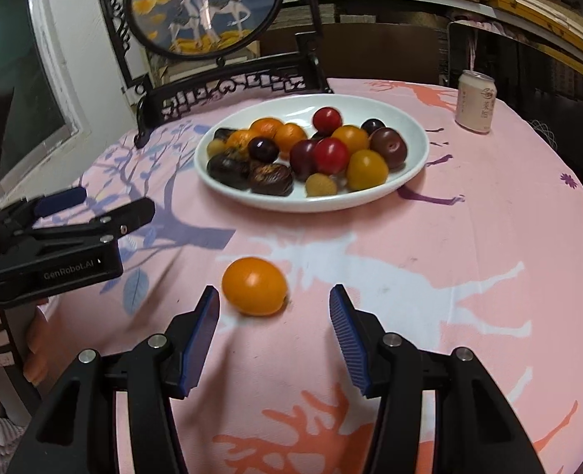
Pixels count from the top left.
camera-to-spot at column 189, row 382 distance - 6.8 cm
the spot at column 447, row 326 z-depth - 13.0 cm
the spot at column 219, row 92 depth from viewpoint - 43.5 cm
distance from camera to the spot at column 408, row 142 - 24.7 cm
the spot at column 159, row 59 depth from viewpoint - 110.8 cm
